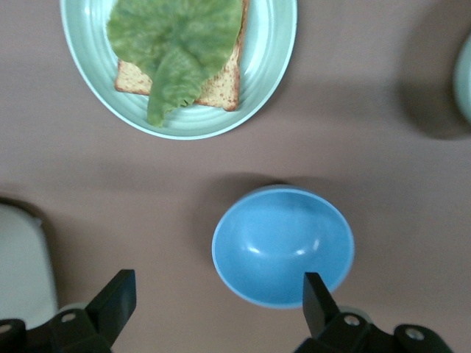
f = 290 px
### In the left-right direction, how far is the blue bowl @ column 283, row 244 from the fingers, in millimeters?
Right by 62 millimeters.

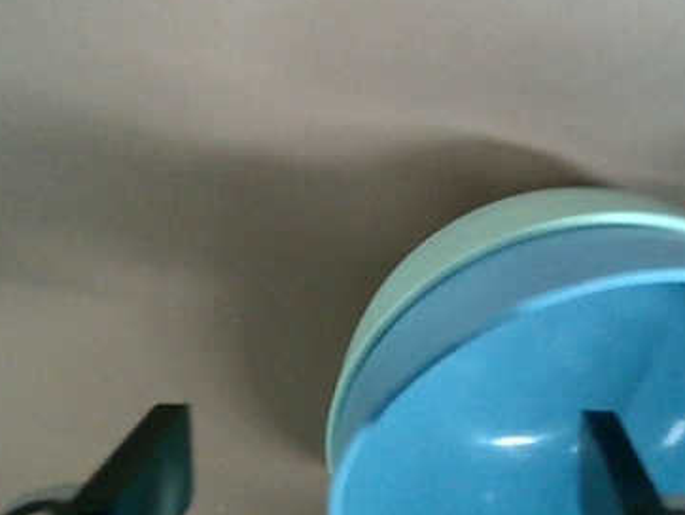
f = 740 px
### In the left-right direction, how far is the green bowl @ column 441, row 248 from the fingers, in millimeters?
Right by 13 millimeters.

